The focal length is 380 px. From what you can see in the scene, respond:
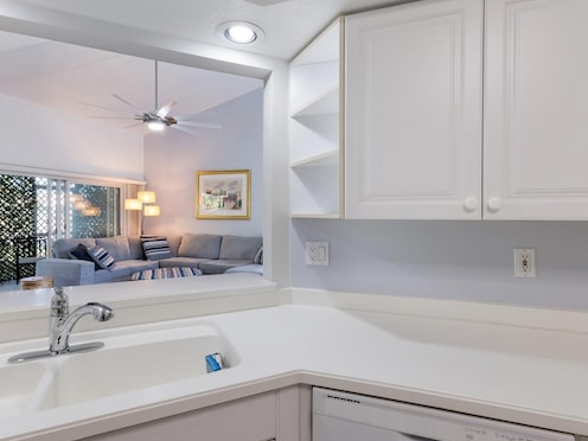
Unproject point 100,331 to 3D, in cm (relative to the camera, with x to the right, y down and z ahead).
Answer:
(-68, 39, 133)

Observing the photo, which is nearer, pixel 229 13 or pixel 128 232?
pixel 229 13

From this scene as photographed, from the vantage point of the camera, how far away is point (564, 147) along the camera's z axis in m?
1.05

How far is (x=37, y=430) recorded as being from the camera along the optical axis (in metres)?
0.74

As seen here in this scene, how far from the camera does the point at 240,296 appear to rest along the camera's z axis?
5.31 ft

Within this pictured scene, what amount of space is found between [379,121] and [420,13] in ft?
1.17

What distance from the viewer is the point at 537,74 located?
1.07 meters

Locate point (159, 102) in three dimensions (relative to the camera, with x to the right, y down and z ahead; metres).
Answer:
(-2.12, -1.86, 5.91)

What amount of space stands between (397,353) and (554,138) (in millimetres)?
763

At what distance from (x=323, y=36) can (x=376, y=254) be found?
0.90 meters

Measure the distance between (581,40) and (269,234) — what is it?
1.28m

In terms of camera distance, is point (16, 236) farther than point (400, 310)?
Yes

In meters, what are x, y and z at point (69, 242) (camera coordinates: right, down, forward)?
(-3.15, 0.30, 5.28)

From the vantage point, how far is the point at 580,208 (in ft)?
3.40

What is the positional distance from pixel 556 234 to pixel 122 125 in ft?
22.5

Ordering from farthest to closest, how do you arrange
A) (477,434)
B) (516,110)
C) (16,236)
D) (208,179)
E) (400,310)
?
(208,179) → (16,236) → (400,310) → (516,110) → (477,434)

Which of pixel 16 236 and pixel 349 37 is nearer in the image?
pixel 349 37

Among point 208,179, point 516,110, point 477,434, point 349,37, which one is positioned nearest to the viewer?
point 477,434

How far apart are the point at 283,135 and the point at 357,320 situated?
0.87 m

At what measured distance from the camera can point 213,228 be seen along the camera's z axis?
6816 millimetres

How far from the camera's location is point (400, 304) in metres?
1.54

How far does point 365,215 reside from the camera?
1283 millimetres

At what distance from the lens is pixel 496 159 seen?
112 cm
